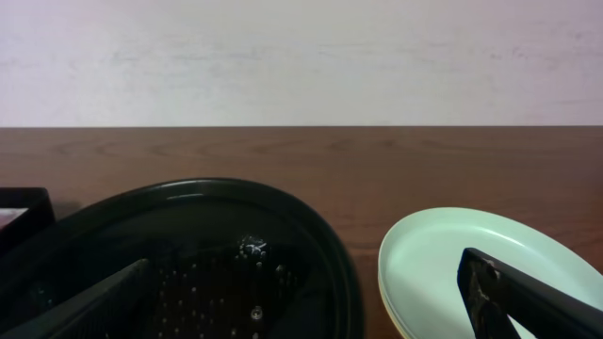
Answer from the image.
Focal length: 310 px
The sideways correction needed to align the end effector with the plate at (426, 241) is 0.131 m right.
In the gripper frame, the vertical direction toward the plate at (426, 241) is down.
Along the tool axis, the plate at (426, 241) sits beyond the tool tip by 0.184 m.
